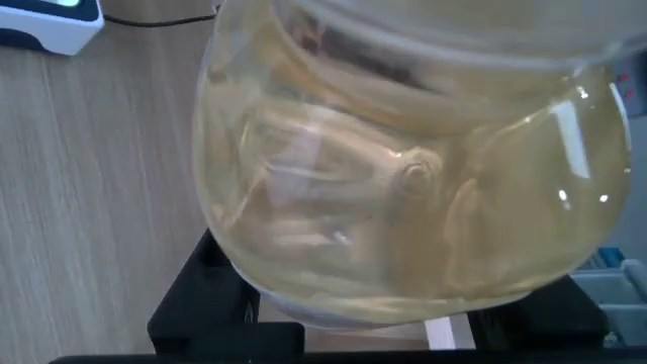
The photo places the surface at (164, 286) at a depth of 37.1cm.
